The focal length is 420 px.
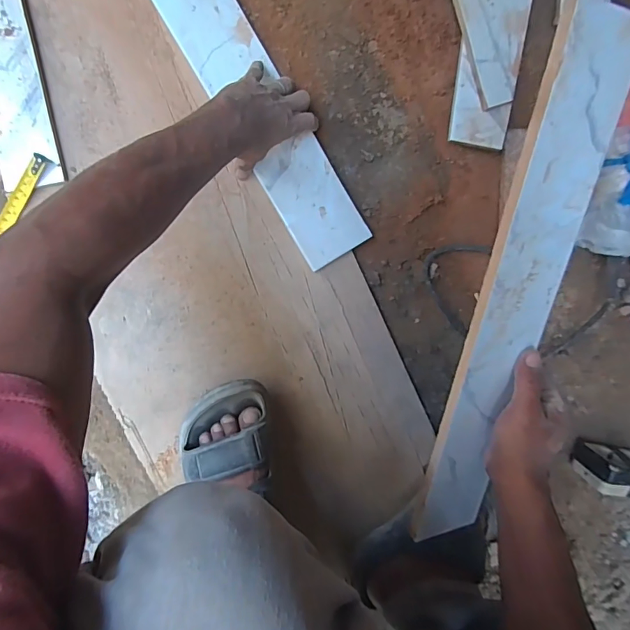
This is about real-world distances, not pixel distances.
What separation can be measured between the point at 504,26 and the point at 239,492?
596mm

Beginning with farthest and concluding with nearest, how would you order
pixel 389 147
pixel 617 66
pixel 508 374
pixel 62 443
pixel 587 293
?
pixel 587 293 > pixel 389 147 > pixel 508 374 > pixel 617 66 > pixel 62 443

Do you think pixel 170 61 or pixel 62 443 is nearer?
pixel 62 443

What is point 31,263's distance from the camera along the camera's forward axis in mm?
217

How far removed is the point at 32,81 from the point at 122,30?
0.120 m

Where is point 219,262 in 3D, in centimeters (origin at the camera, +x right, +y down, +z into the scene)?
(-11.8, -6.5, 50.3)

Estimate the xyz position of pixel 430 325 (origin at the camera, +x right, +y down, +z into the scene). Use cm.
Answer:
(15.3, 1.1, 59.7)

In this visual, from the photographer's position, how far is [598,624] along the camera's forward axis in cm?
74.2

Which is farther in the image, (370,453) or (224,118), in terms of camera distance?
(370,453)

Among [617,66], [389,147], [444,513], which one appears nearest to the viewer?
[617,66]

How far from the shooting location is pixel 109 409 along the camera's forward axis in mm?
505

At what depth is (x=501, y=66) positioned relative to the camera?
1.682 ft

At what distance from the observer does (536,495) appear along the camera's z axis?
1.320 ft

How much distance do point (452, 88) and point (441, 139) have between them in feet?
0.201

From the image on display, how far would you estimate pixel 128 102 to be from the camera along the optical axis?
0.462 m

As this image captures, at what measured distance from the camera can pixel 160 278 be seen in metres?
0.489

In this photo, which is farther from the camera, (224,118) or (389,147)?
(389,147)

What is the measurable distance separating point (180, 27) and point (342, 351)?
0.436 meters

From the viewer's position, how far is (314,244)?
1.690ft

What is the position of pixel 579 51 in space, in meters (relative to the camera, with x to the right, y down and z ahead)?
(0.182, -0.184, 0.298)

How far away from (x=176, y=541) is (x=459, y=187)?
51.5 centimetres

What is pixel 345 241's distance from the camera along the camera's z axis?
52.1cm

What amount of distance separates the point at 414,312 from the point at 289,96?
1.044 feet
